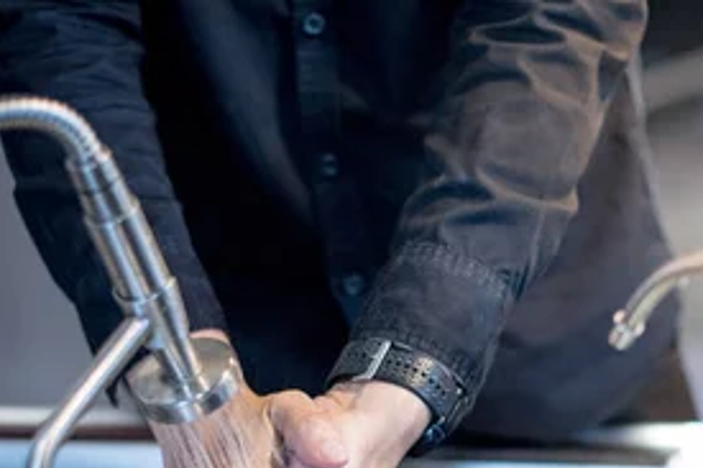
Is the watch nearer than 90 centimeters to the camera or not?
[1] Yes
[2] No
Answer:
[2] No
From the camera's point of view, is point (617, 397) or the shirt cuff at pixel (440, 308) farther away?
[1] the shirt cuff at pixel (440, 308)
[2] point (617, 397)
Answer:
[2] point (617, 397)
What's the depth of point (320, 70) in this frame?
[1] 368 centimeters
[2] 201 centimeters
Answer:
[2] 201 centimeters
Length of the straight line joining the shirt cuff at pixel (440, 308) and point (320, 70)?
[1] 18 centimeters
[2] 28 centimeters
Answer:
[2] 28 centimeters
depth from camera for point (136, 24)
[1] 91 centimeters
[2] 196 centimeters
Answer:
[2] 196 centimeters
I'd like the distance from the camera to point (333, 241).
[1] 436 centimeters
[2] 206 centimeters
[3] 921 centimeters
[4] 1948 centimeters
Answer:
[2] 206 centimeters
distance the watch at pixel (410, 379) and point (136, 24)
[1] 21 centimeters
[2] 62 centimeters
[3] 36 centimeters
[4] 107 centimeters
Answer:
[3] 36 centimeters
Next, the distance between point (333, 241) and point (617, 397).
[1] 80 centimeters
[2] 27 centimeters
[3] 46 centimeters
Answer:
[2] 27 centimeters
